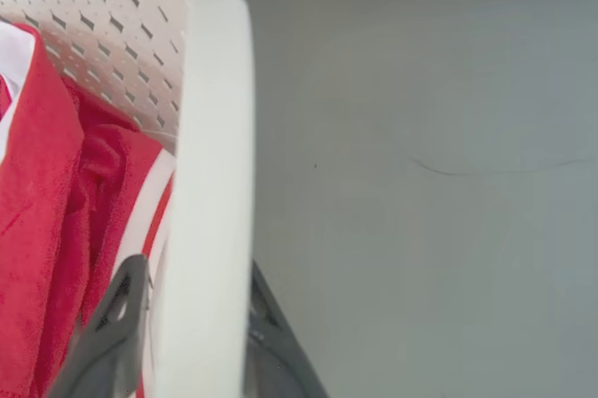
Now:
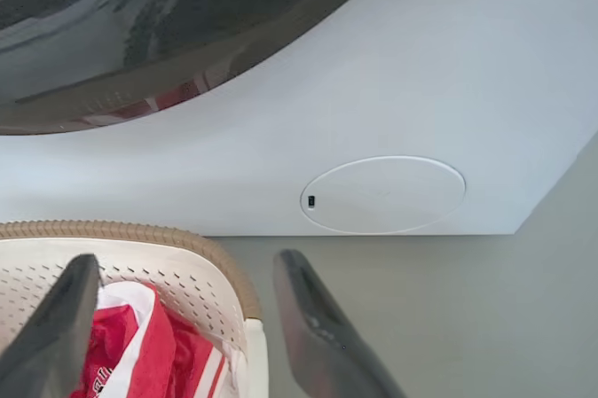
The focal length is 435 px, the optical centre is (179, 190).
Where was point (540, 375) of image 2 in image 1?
out of view
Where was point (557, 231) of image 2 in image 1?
out of view
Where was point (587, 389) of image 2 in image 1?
out of view
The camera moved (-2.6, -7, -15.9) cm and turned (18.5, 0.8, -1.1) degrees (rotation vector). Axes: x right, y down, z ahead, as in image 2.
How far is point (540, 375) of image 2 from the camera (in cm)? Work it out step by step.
Same point in image 1: out of view, so can't triangulate
Estimated depth ≈ 31.5 cm
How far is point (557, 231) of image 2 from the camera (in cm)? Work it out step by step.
Same point in image 1: out of view, so can't triangulate
Estimated depth ≈ 36.4 cm
